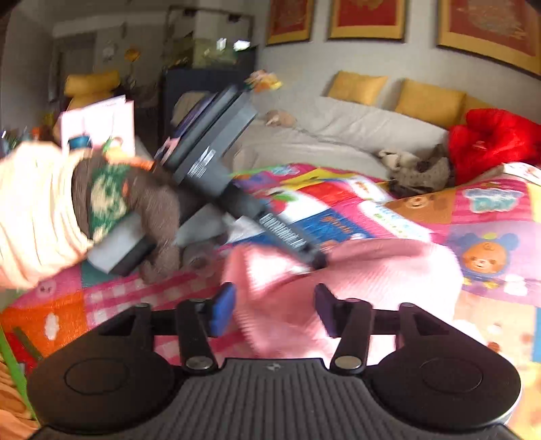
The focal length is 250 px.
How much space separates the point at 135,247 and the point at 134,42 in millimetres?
5238

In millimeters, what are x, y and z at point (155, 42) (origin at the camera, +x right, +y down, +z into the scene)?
(-2161, -3387, 3238)

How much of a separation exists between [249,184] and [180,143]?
0.640m

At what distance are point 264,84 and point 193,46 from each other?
107.9 centimetres

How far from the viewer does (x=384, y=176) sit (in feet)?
2.992

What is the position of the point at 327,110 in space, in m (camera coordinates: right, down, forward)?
(0.348, -0.783, 1.507)

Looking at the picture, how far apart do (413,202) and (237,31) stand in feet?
9.177

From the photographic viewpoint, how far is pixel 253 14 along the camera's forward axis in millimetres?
2065

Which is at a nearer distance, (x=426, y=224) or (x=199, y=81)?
(x=426, y=224)

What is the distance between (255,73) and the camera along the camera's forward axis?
2046 mm

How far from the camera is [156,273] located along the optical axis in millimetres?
187

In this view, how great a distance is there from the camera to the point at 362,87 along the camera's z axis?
1357 mm

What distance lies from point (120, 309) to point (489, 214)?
1.971 ft

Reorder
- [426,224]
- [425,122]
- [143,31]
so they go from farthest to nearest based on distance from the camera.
[143,31]
[425,122]
[426,224]

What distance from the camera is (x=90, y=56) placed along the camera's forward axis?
296.0cm

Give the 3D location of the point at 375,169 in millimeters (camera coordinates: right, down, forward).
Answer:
(426, -254, 982)

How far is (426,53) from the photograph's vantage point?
100.5 cm

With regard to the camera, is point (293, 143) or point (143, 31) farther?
point (143, 31)

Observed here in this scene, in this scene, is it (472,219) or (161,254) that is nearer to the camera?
(161,254)

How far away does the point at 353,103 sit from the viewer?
1.366m

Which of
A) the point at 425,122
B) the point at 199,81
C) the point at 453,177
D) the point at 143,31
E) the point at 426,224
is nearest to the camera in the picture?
the point at 426,224

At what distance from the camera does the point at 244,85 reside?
7.061ft

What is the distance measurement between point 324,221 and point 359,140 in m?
1.104
